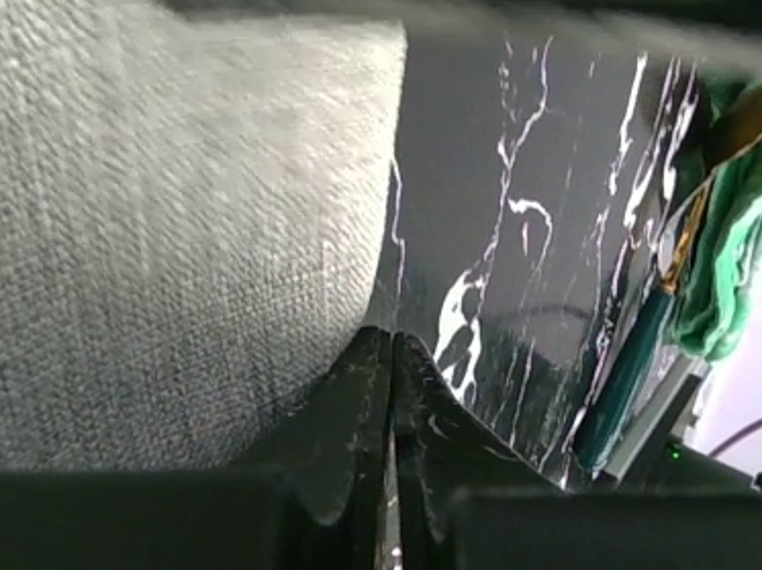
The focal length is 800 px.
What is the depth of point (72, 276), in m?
0.081
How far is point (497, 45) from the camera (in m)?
0.154
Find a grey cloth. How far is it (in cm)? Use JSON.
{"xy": [68, 221], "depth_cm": 7.9}
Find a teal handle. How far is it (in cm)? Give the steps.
Location: (599, 434)
Edges: (583, 466), (669, 294)
Size in the image = √((669 - 583)² + (466 - 294)²) = 192 px
Physical size ≈ 8.3 cm
Depth = focal length · physical size / size in the image = 800 · 8.3 / 192 = 34.6 cm
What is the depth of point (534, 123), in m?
0.184
